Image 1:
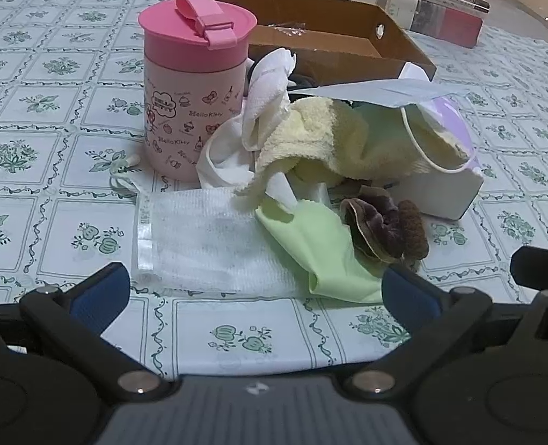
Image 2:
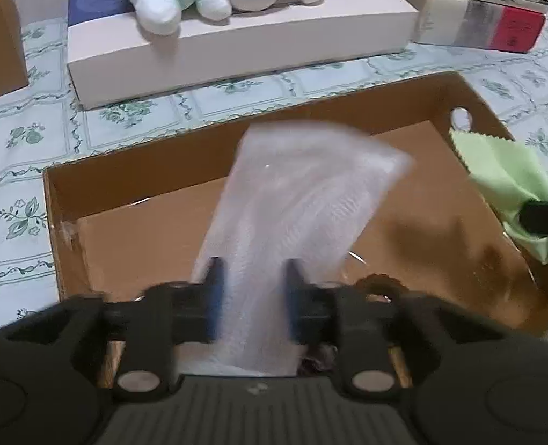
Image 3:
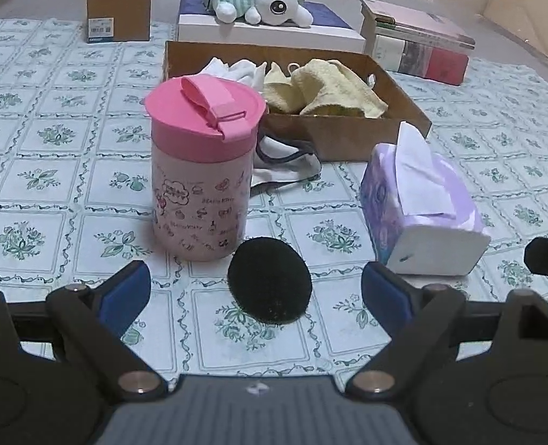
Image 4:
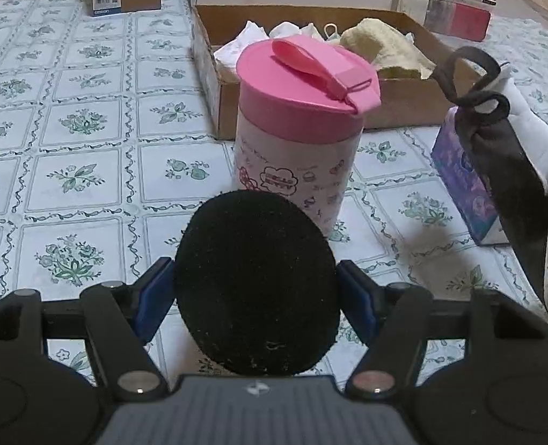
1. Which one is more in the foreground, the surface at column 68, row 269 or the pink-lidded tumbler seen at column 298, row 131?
the pink-lidded tumbler seen at column 298, row 131
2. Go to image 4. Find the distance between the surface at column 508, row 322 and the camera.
0.083 meters
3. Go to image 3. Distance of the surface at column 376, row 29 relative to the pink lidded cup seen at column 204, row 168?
0.612 meters
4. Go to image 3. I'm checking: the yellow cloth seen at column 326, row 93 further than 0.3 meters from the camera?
yes
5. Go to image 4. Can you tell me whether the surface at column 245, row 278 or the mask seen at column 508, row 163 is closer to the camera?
the surface at column 245, row 278
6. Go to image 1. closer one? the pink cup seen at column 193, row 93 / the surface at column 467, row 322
the surface at column 467, row 322
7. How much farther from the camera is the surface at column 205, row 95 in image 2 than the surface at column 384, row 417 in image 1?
0.293 meters
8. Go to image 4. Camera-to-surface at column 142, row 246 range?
0.286 meters
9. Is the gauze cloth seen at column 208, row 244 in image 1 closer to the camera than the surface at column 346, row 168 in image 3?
yes
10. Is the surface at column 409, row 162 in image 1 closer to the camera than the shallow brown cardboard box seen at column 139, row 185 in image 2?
no
